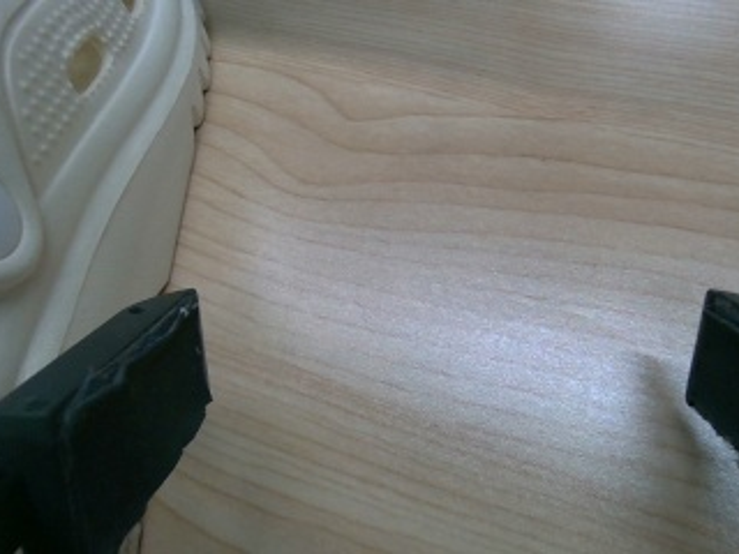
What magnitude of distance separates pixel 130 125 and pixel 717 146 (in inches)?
5.95

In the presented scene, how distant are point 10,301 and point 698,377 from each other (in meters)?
0.120

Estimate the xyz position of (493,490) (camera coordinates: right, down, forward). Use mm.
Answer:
(26, 44, 102)

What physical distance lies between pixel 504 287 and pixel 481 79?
0.223 ft

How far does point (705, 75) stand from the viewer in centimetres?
13.3

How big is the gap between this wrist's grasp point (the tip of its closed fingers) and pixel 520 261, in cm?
2.5

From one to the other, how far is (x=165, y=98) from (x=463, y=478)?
12.8cm

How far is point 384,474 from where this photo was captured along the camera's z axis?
0.107m

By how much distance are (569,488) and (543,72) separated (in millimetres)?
113

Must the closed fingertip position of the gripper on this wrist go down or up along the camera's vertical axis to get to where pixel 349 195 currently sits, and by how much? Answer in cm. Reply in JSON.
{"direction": "up", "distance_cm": 2.9}

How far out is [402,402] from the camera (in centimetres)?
11.3

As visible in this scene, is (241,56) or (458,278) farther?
(241,56)

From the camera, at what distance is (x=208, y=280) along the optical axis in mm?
137

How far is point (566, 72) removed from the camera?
0.143m

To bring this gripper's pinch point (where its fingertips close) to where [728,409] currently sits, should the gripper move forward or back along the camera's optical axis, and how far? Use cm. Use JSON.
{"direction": "back", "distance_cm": 3.6}

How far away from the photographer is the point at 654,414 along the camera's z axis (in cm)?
10.1

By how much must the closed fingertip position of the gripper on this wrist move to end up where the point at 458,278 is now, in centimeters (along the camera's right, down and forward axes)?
(0.6, -0.6, 1.1)

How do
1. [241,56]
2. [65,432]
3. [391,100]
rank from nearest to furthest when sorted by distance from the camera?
[65,432] → [391,100] → [241,56]

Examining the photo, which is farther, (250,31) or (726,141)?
(250,31)

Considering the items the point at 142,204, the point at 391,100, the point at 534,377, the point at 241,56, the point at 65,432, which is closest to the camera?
the point at 65,432

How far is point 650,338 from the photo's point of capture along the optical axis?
0.108 metres

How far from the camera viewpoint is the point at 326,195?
0.141 meters

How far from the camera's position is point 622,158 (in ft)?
0.419

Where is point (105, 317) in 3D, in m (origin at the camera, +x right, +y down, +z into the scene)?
(-0.057, 0.009, 0.112)

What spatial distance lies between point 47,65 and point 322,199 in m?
0.068

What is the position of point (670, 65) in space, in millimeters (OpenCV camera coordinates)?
(86, -60, 137)

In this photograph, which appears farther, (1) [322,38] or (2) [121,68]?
(1) [322,38]
